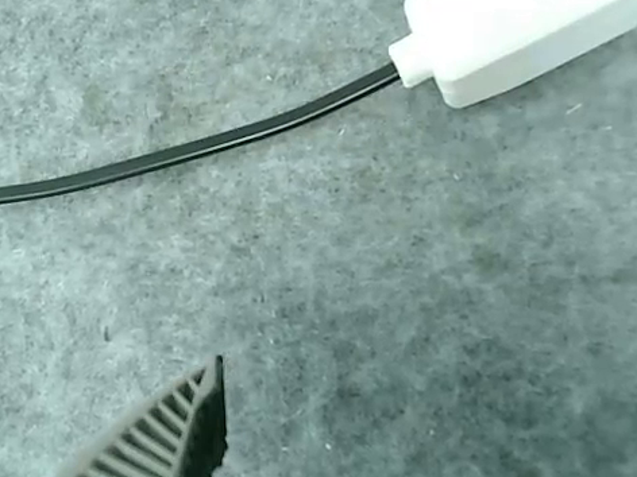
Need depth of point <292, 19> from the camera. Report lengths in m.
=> About 0.175 metres
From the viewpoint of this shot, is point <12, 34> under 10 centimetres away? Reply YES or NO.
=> NO
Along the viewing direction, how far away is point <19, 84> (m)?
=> About 0.194 metres
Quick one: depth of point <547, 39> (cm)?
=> About 13.6 centimetres
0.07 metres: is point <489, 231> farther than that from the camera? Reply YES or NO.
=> YES
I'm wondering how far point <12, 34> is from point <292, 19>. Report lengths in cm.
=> About 9.7 centimetres
